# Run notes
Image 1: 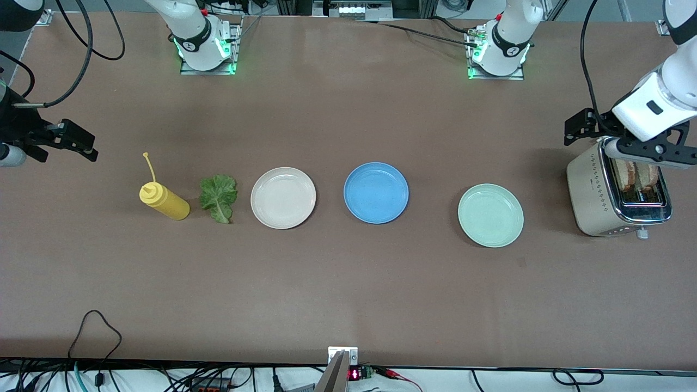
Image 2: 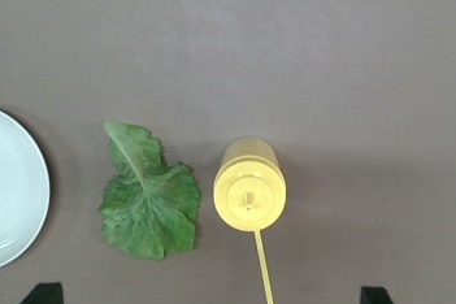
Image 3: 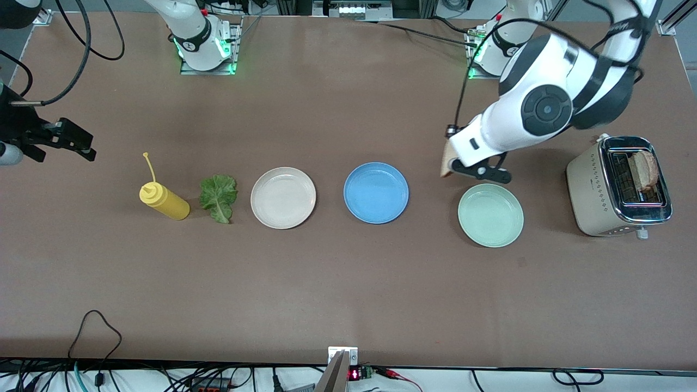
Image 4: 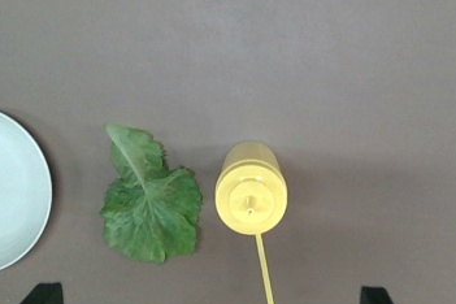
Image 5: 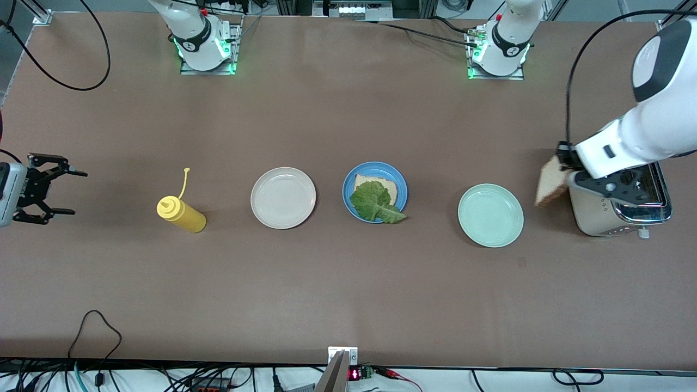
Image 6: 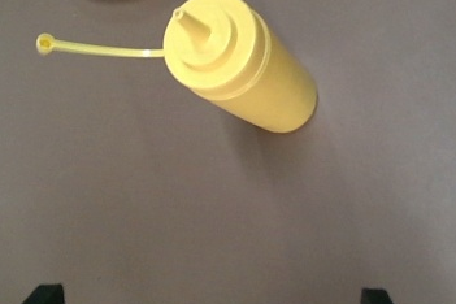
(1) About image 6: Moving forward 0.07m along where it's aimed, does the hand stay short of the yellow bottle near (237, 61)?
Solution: Yes
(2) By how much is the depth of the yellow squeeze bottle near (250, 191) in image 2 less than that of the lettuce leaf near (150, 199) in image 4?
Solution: 0.163m
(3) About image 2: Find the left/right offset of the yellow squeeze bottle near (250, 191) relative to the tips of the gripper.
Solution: Right: 0.013m
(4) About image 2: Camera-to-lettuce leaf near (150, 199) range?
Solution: 0.571m
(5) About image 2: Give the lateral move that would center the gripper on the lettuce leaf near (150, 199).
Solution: Left: 0.099m
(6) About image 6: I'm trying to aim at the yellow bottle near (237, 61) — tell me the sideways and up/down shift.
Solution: Right: 0.005m; up: 0.076m
